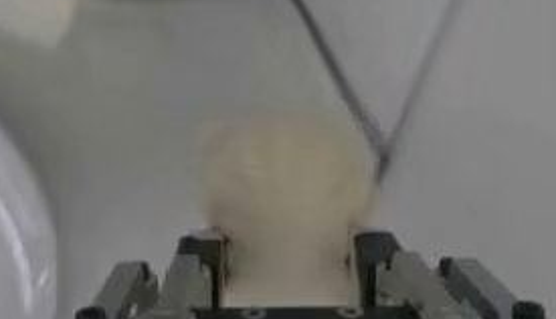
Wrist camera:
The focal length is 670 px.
The z-distance from the camera to point (528, 251) is 21.5 inches.
Point (312, 63) appears at a camera distance of 21.5 inches.
Looking through the camera, point (294, 21) is about 21.1 inches away.
Relative to the camera, point (401, 166) sits at a depth of 21.1 inches.
The depth of point (237, 75) is 20.4 inches.
The estimated depth of point (455, 241) from the camera is 20.9 inches.
